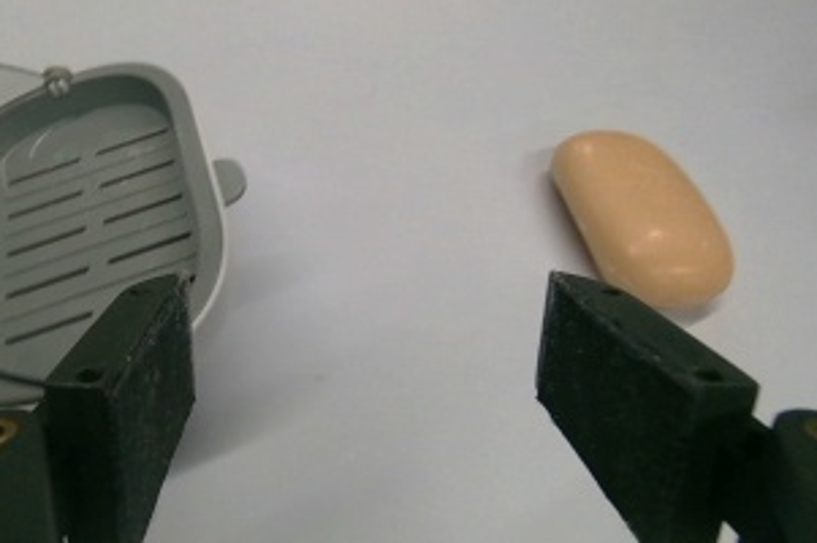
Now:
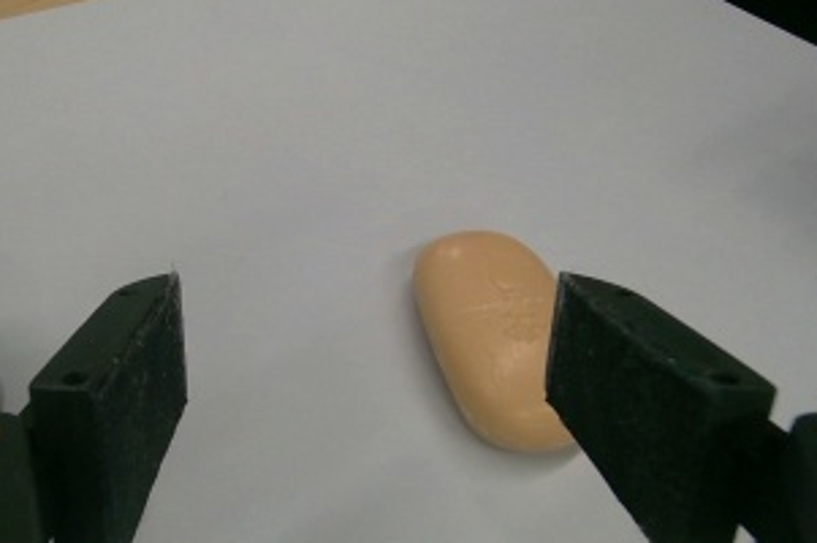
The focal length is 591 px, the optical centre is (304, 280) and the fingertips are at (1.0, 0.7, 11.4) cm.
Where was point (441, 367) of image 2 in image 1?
[581, 231]
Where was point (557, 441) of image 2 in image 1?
[696, 295]
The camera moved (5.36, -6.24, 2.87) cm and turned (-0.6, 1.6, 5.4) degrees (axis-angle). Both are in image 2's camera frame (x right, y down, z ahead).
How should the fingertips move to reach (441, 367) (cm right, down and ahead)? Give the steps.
In image 1: (581, 231)
Lens distortion: small
With the camera's turn undone = (581, 231) rotated by (0.6, -1.6, -5.4) degrees = (555, 201)
Shift in y = 201 − 367 = -166 px
Pixels from centre = 201 − 280 = -79 px
Depth = (focal length × move down − pixels from centre × move ahead) ÷ shift = (591 × (-6.24) − (-79) × 2.87) ÷ (-166) = (-3687.84 − (-226.73)) ÷ (-166) = -3461.11 ÷ (-166) = 20.9 cm
Right of the camera = (x − centre x) × depth ÷ focal length = (441 − 304) × 20.9 ÷ 591 = 4.8 cm
Down from the camera = (y − centre y) × depth ÷ focal length = (367 − 280) × 20.9 ÷ 591 = 3.1 cm
From the fingertips = (right, down, depth) − fingertips = (4.8, 3.1, 20.9) − (1.0, 0.7, 11.4) = (3.8, 2.4, 9.5) cm
If I closed now, would that point be between the fingertips? no
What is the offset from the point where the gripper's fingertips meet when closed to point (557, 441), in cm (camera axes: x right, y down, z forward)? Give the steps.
In image 1: (696, 295)
Lens distortion: small
With the camera's turn undone = (696, 295) rotated by (0.6, -1.6, -5.4) degrees = (672, 253)
Shift in y = 253 − 441 = -188 px
Pixels from centre = 253 − 280 = -27 px
Depth = (focal length × move down − pixels from centre × move ahead) ÷ shift = (591 × (-6.24) − (-27) × 2.87) ÷ (-188) = (-3687.84 − (-77.49)) ÷ (-188) = -3610.35 ÷ (-188) = 19.2 cm
Right of the camera = (x − centre x) × depth ÷ focal length = (557 − 304) × 19.2 ÷ 591 = 8.2 cm
Down from the camera = (y − centre y) × depth ÷ focal length = (441 − 280) × 19.2 ÷ 591 = 5.2 cm
From the fingertips = (right, down, depth) − fingertips = (8.2, 5.2, 19.2) − (1.0, 0.7, 11.4) = (7.2, 4.5, 7.8) cm
If I closed now, would that point be between the fingertips? no
